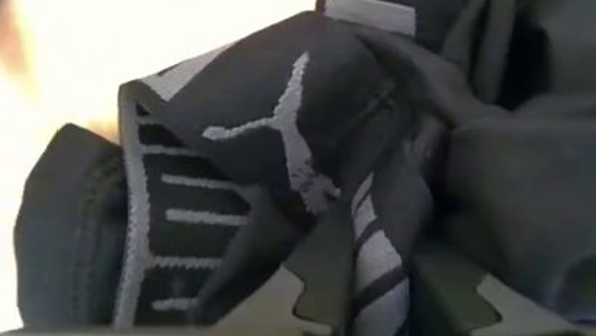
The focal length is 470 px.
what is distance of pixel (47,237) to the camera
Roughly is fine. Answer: ~4 in
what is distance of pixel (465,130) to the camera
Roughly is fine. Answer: ~4 in
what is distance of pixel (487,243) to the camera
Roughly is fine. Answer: ~4 in
